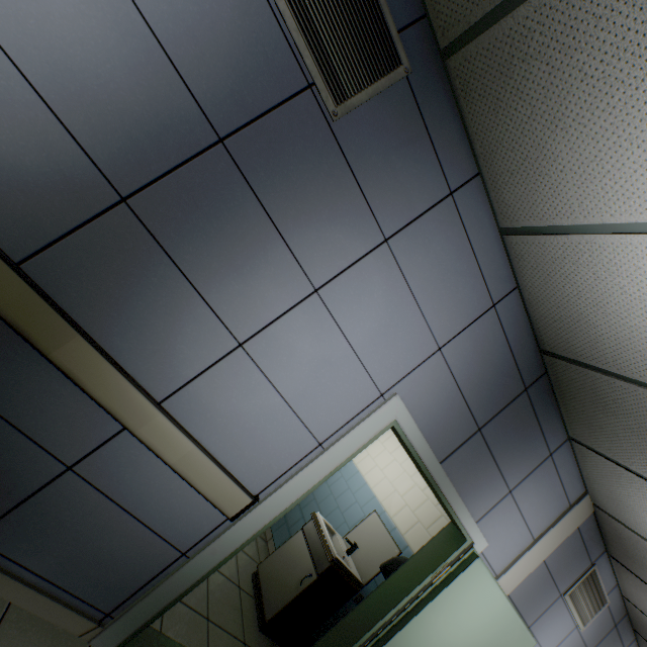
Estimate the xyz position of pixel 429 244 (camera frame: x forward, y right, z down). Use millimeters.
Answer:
(1901, 621, -466)

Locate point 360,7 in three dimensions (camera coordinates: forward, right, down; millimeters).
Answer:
(1473, 168, -1438)

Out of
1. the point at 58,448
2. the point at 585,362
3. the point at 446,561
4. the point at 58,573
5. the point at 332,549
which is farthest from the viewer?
the point at 332,549

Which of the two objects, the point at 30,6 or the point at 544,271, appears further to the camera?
the point at 544,271

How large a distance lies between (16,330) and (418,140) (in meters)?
2.05

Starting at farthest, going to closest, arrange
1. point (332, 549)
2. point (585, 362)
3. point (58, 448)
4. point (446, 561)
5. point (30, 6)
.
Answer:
point (332, 549) > point (446, 561) > point (585, 362) > point (58, 448) > point (30, 6)

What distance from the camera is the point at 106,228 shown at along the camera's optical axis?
136cm

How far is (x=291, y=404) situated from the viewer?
1.85m

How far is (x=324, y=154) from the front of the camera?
62.3 inches

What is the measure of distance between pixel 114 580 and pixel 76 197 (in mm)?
1958

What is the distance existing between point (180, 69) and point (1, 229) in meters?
0.95

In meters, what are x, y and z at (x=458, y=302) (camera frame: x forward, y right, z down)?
(2.08, 0.87, -0.13)

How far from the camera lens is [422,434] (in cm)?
220

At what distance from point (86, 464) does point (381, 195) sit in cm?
200

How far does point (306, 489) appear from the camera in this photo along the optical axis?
78.5 inches

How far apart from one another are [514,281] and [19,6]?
2.71m

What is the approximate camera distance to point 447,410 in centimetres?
227

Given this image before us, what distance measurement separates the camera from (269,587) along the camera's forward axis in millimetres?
3342

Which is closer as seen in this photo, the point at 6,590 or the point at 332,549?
the point at 6,590

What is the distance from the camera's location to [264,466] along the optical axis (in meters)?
1.89

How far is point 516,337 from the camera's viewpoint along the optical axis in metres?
2.32

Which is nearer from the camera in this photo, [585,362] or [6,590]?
[6,590]

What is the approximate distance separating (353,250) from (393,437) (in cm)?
382
